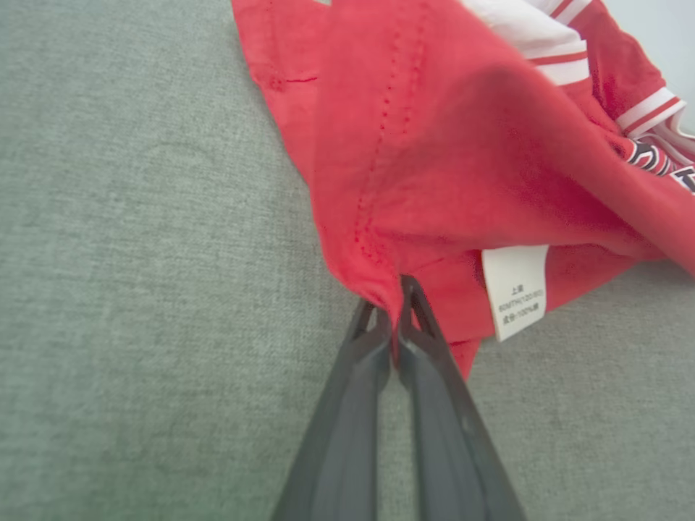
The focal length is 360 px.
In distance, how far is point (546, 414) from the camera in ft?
0.391

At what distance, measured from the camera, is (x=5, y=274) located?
0.098m

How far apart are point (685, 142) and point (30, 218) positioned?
0.313m

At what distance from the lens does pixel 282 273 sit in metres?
0.118

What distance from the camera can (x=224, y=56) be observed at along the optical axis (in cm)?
16.7

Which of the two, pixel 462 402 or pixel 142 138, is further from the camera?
pixel 142 138

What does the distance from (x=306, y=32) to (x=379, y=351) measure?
0.538 feet

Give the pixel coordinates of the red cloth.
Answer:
(452, 181)

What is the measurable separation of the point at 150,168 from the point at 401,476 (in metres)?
0.129

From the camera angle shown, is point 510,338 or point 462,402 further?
point 510,338

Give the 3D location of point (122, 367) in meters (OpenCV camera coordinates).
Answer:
(-0.059, 0.028, 0.095)

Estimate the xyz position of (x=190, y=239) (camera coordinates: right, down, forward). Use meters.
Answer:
(-0.049, -0.006, 0.116)

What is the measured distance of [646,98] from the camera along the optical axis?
0.175 metres

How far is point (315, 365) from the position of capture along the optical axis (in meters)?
0.107

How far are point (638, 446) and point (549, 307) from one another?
0.215ft

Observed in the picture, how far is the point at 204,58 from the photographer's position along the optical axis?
0.163 metres

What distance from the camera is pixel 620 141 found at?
167 millimetres

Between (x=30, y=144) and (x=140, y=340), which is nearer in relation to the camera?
(x=140, y=340)
